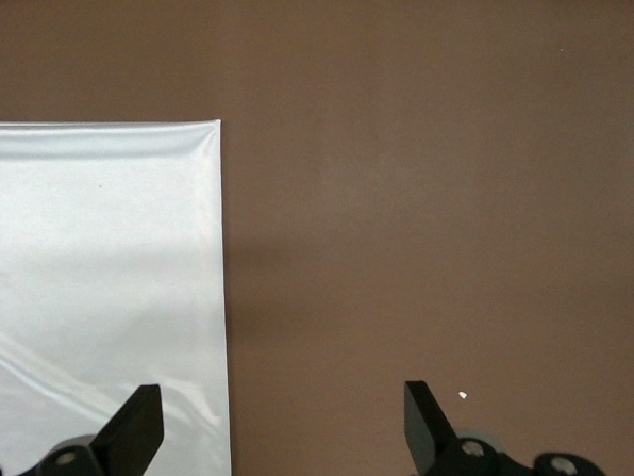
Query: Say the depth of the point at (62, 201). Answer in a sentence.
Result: From the lens, the point at (62, 201) is about 0.500 meters away.
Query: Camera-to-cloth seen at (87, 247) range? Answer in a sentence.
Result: In this image, the depth of the cloth seen at (87, 247) is roughly 0.506 meters.
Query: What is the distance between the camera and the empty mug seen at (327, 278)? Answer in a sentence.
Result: I'd need a view that shows the empty mug, and this one doesn't.
